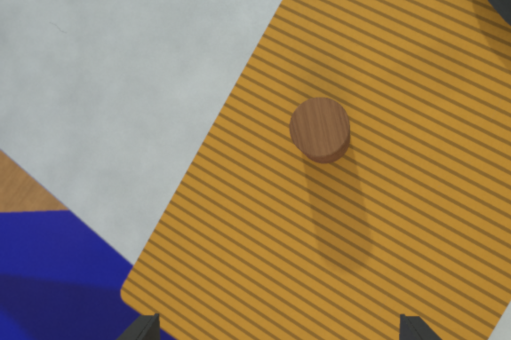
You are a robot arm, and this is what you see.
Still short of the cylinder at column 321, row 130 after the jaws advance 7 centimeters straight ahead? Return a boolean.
true

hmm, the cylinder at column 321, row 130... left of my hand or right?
right

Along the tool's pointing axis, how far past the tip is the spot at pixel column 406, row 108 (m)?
approximately 0.165 meters

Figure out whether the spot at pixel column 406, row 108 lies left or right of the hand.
right

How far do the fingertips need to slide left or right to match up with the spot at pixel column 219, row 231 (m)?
left by 0.047 meters

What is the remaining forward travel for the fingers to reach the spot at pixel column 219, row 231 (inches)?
approximately 6.9 inches

